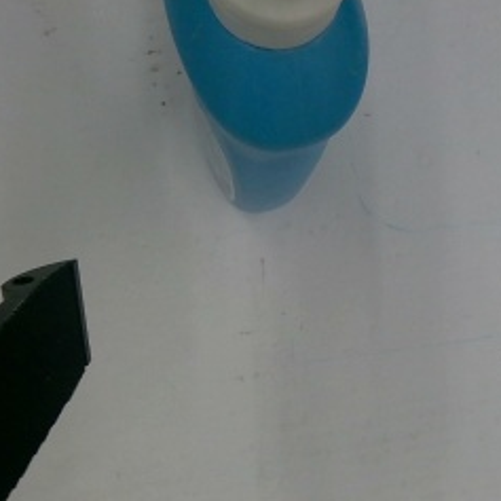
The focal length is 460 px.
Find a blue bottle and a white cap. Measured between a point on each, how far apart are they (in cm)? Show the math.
Blue bottle: at (271, 47), depth ≈ 11.2 cm
White cap: at (275, 20), depth ≈ 10.2 cm
Difference in the image plane ≈ 0.2 cm
Depth difference = 11.2 - 10.2 = 1.0 cm
Total distance = √(difference in the image plane² + depth difference²) = √(0.2² + 1.0²) = 1.0 cm
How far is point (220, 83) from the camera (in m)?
0.122
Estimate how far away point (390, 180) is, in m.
0.286
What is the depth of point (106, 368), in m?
0.273
